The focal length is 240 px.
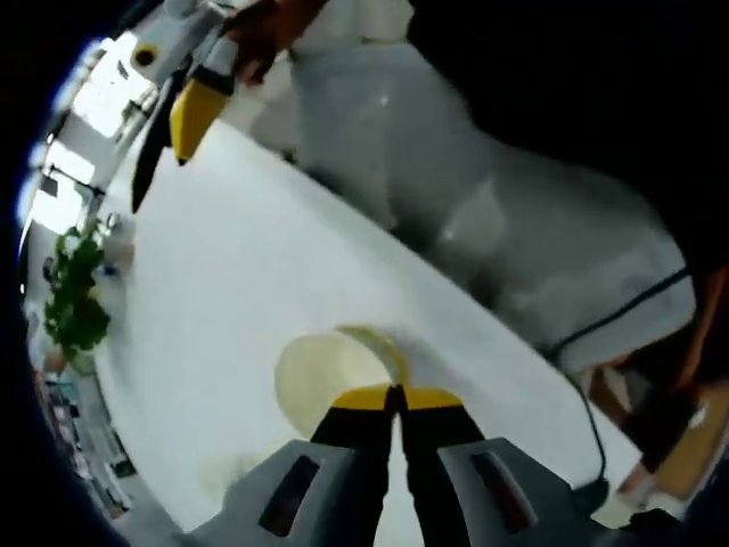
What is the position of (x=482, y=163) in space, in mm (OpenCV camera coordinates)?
(73, -93, 169)

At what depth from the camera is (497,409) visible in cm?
21.1

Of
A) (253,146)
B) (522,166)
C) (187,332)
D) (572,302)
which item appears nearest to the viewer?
(522,166)

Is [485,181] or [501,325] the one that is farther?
[501,325]

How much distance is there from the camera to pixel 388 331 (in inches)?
9.50

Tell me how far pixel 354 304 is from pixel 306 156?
0.709ft

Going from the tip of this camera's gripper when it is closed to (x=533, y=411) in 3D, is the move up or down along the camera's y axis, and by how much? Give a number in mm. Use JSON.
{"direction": "down", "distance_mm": 93}

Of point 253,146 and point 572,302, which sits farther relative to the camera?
point 253,146

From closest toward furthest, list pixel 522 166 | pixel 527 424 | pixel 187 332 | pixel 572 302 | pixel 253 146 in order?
pixel 522 166, pixel 572 302, pixel 527 424, pixel 187 332, pixel 253 146

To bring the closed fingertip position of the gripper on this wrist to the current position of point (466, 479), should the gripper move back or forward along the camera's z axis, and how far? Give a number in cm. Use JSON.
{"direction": "back", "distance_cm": 8.3}

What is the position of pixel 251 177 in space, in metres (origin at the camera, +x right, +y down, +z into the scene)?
(-0.218, -0.161, 0.308)

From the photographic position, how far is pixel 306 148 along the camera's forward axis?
28.3 cm

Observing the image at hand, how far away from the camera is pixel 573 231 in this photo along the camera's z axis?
143 mm

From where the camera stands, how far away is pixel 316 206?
279 millimetres

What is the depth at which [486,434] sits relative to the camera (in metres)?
0.21

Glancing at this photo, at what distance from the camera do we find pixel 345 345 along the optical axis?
0.12m

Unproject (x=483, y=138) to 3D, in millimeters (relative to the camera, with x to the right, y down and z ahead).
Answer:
(70, -107, 152)

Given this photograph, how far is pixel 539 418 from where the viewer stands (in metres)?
0.20

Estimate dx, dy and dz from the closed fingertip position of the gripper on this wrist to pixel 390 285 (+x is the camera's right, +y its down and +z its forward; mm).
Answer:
(2, -45, 125)

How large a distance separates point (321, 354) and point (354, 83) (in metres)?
0.23

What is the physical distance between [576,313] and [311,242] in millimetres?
289

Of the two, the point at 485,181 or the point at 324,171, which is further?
the point at 324,171

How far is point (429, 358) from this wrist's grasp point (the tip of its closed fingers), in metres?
0.12

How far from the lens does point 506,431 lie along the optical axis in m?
0.20

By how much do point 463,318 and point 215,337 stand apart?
322 millimetres

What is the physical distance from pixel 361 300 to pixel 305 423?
153mm

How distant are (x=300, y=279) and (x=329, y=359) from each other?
167 mm
